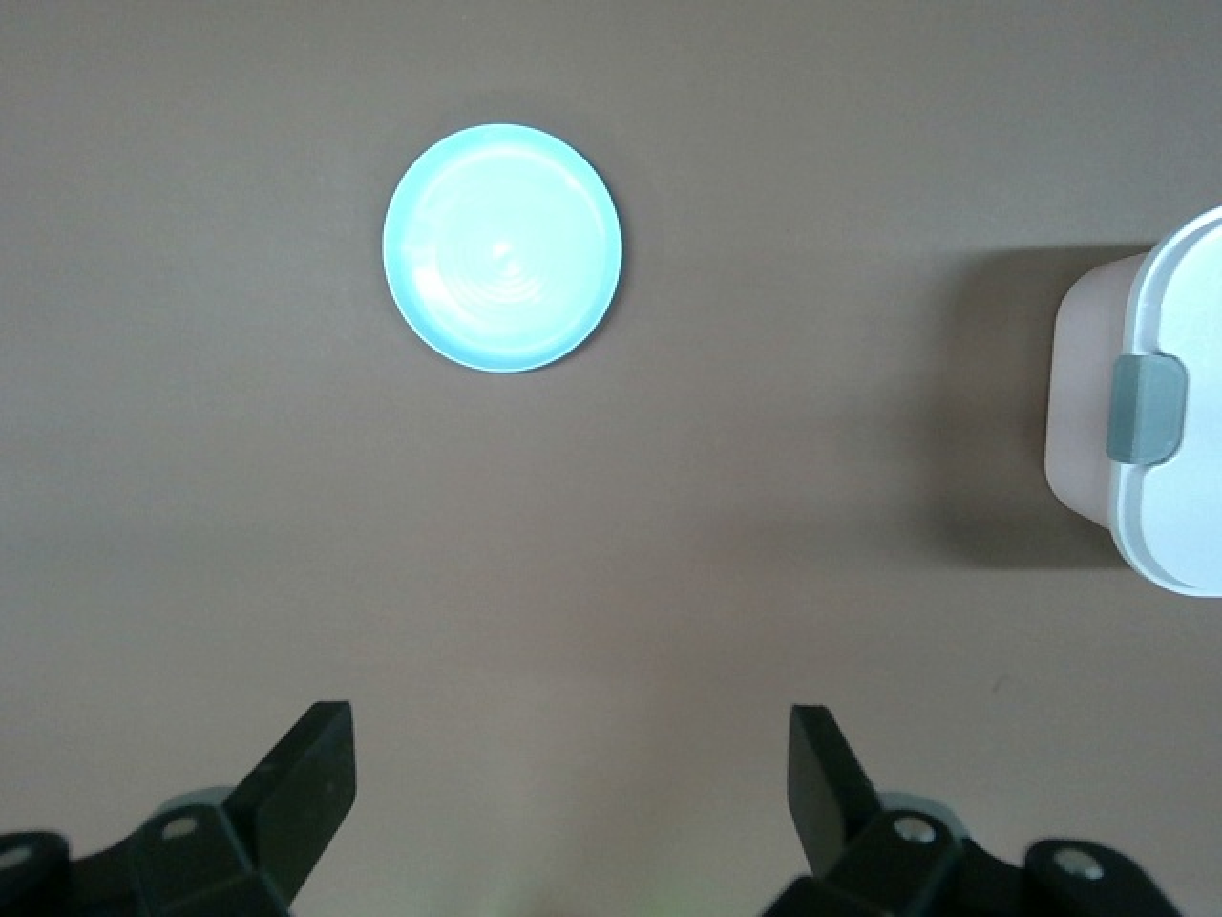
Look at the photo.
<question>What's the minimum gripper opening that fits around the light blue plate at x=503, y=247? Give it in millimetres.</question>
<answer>Approximately 184mm</answer>
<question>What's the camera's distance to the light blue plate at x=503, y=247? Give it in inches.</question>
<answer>Approximately 22.8in</answer>
